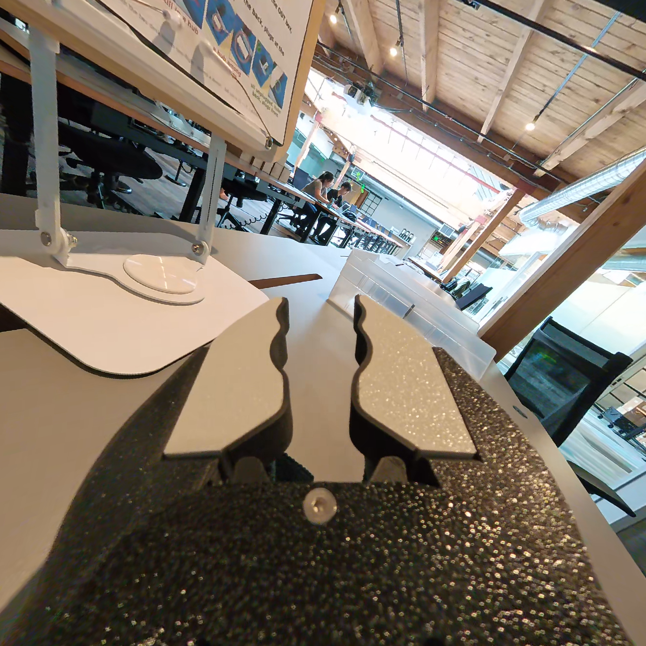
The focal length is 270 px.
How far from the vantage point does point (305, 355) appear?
0.995ft

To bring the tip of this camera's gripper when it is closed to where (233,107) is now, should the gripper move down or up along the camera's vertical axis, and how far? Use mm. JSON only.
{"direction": "up", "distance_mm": 196}

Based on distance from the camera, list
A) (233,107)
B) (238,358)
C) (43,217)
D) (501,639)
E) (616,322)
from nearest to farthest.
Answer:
(501,639) → (238,358) → (43,217) → (233,107) → (616,322)

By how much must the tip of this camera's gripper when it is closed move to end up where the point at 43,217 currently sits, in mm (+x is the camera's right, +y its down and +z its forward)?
(-196, -63, 48)

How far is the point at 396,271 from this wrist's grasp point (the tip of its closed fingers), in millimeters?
543

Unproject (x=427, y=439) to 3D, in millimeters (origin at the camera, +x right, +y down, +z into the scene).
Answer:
(25, 28, 64)

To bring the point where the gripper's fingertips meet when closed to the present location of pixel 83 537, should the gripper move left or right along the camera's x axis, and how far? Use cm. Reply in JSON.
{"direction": "left", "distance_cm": 4.2}

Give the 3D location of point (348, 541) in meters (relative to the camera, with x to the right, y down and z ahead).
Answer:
(0.004, 0.036, 0.045)

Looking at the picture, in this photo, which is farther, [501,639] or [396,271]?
[396,271]

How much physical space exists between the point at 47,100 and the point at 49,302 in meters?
0.13

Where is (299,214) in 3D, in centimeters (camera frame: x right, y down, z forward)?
(-39.2, -180.0, 448.3)

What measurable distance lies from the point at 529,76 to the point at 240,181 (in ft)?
13.61

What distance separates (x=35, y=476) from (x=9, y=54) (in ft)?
5.43

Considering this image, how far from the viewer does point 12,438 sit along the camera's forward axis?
0.387 feet

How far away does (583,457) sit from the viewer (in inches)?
135.69

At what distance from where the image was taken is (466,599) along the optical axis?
0.04 m

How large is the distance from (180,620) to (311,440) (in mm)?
179

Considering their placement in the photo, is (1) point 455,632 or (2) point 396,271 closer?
(1) point 455,632

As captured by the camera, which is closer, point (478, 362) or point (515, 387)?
point (478, 362)

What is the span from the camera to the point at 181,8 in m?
0.19

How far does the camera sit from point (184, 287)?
0.26m

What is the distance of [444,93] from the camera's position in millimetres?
4971

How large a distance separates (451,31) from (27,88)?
4.87 metres

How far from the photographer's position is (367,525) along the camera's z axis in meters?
0.05

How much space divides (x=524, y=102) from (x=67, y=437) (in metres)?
5.95

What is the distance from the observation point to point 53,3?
132 mm

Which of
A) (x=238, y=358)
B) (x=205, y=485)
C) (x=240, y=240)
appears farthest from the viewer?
(x=240, y=240)
